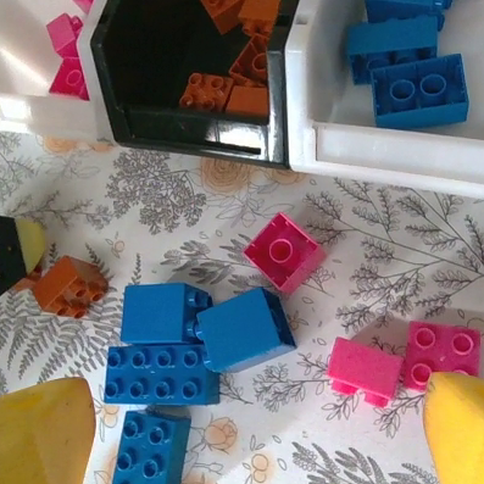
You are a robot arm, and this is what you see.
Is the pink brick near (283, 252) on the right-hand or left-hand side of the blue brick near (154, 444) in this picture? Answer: right
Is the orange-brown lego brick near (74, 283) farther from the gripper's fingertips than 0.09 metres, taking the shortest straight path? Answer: yes
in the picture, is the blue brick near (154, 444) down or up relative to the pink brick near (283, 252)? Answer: down
